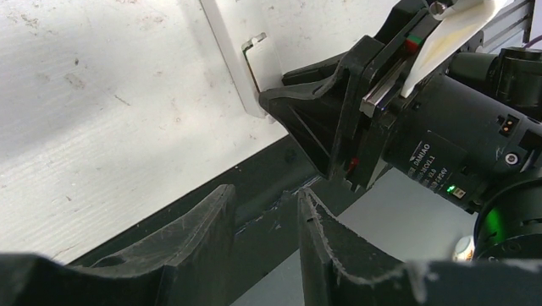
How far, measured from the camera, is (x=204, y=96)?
0.900 ft

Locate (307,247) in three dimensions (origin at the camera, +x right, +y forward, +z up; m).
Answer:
(0.010, 0.096, -0.025)

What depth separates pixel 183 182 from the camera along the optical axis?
0.930ft

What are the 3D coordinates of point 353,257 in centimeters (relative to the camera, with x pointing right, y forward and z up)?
(1.8, 7.8, -2.2)

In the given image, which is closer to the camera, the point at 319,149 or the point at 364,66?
the point at 364,66

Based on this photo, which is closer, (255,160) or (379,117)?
(379,117)

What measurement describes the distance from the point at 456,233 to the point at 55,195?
2.405ft

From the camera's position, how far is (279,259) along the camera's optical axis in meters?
0.380

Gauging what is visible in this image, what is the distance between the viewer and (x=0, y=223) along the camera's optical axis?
0.212m

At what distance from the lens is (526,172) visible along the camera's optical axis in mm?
161

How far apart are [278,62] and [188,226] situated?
0.671 feet

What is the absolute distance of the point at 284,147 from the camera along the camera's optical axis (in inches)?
13.52

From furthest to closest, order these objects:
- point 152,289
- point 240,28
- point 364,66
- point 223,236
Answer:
point 240,28, point 364,66, point 223,236, point 152,289

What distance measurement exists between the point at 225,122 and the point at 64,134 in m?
0.115

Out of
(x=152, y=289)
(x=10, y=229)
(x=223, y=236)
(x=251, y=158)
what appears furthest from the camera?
(x=251, y=158)

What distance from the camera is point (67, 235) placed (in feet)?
0.782

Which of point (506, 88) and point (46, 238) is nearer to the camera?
point (46, 238)

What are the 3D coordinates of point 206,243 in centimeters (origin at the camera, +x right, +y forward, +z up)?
(-1.6, 9.3, -2.3)

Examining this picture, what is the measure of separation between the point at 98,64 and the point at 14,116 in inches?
2.09

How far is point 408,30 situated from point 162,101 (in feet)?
0.540

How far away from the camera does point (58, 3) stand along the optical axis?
20.0 cm

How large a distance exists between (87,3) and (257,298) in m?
0.303

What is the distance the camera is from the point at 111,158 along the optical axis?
0.242m
